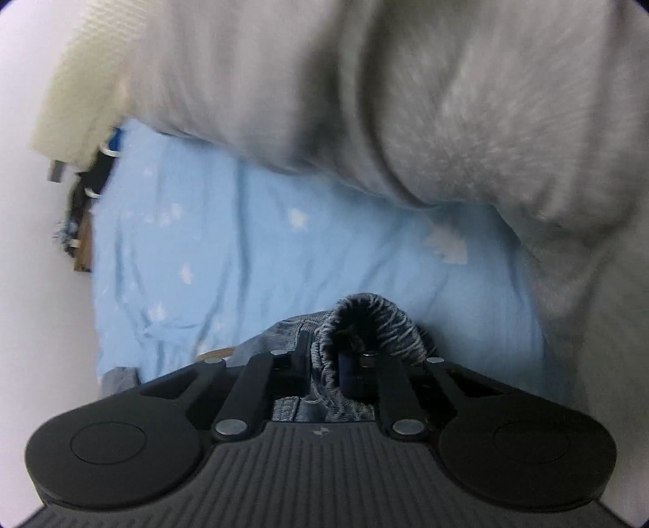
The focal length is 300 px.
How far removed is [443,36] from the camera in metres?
0.070

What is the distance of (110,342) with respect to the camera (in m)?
0.712

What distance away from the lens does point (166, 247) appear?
50.0 centimetres

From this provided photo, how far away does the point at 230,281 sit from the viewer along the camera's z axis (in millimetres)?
361

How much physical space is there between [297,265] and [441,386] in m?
0.236

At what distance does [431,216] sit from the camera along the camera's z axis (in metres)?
0.223

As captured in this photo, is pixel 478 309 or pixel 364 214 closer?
pixel 478 309

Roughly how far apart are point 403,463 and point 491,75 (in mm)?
102

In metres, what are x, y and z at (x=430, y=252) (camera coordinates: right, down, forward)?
(0.083, -0.010, 0.220)

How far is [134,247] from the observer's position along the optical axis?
0.632 m

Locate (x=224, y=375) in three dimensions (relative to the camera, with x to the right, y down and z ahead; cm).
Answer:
(-2.8, 3.3, 8.2)

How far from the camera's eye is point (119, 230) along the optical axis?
764 millimetres

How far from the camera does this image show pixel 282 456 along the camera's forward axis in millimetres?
48

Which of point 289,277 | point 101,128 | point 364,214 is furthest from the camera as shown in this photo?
point 101,128

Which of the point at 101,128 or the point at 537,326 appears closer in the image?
the point at 537,326

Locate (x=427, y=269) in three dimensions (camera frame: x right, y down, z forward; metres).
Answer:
(0.081, 0.003, 0.220)

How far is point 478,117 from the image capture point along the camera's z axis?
0.080m

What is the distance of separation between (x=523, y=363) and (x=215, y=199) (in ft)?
1.353

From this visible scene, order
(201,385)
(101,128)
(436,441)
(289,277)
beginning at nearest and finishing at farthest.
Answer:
(436,441)
(201,385)
(289,277)
(101,128)

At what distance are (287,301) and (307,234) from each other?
70 mm

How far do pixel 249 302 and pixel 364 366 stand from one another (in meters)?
0.259

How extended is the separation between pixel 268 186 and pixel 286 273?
4.24 inches

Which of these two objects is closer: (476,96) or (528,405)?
(528,405)
